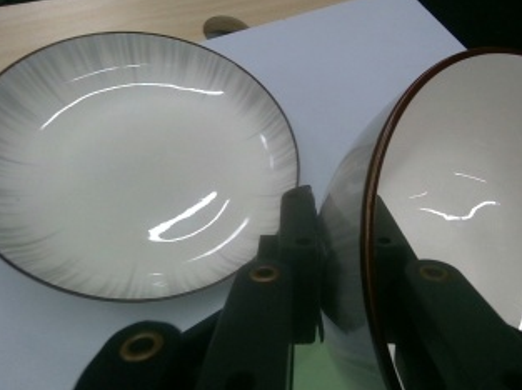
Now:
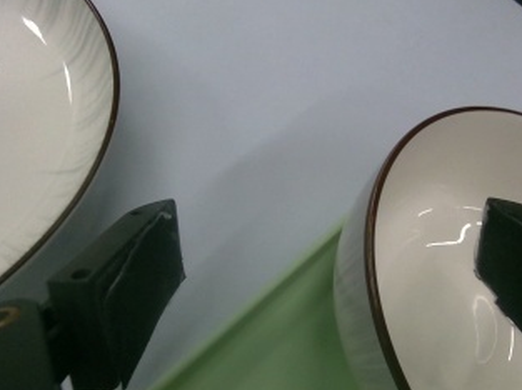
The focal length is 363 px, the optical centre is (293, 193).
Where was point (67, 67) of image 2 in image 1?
[262, 133]
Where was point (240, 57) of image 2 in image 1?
[337, 128]
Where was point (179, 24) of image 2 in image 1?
[301, 104]
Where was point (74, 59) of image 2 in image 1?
[262, 131]
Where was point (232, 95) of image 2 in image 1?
[334, 153]
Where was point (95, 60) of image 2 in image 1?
[278, 135]
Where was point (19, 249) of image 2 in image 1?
[256, 233]
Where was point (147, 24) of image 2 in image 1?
[283, 104]
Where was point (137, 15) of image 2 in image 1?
[277, 98]
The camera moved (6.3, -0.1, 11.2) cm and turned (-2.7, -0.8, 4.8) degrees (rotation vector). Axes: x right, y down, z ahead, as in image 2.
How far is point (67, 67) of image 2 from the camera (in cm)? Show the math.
In image 1: (262, 133)
Lens distortion: small
With the camera's turn undone = (262, 133) rotated by (2.7, 0.8, -4.8) degrees = (261, 118)
Parallax in x = 261 - 67 = 194 px
Pixels from centre = 261 - 293 = -32 px
Depth = (focal length * move right - pixels from centre * move ahead) / parallax = (363 * 6.3 - (-32) * 11.2) / 194 = (2286.9 - (-358.4)) / 194 = 2645.3 / 194 = 13.6 cm
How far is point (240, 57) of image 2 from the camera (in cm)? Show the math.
In image 1: (337, 128)
Lens distortion: small
With the camera's turn undone = (337, 128) rotated by (2.7, 0.8, -4.8) degrees = (336, 106)
Parallax in x = 336 - 240 = 96 px
Pixels from centre = 336 - 293 = 43 px
Depth = (focal length * move right - pixels from centre * move ahead) / parallax = (363 * 6.3 - 43 * 11.2) / 96 = (2286.9 - 481.6) / 96 = 1805.3 / 96 = 18.8 cm
